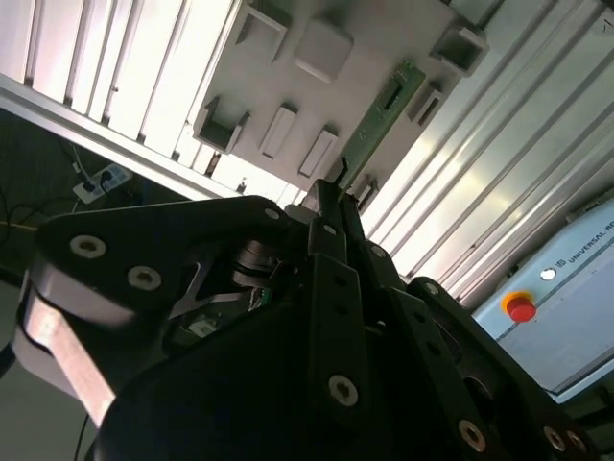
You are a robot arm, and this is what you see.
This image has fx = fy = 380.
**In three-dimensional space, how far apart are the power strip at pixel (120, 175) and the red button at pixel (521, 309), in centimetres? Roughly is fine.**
~131 centimetres

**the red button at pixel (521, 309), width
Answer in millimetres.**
~27 millimetres

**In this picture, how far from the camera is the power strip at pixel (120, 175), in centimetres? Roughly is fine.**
~134 centimetres

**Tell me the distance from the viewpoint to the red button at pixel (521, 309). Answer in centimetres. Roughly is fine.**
~43 centimetres

